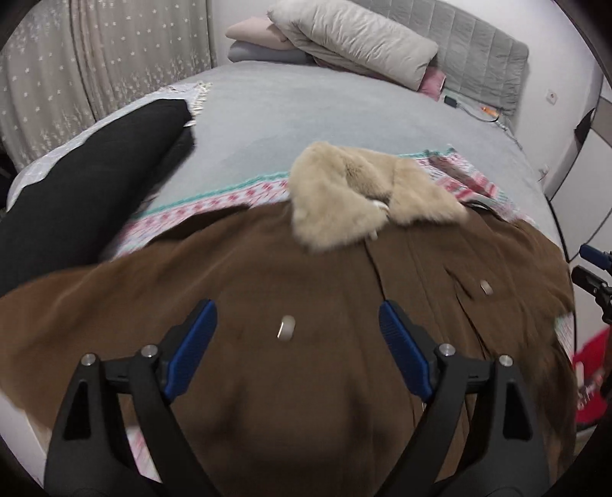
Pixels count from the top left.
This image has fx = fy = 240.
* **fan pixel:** no fan visible
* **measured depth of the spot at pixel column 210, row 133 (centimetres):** 47
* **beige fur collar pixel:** column 363, row 203
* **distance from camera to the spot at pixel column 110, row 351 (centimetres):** 17
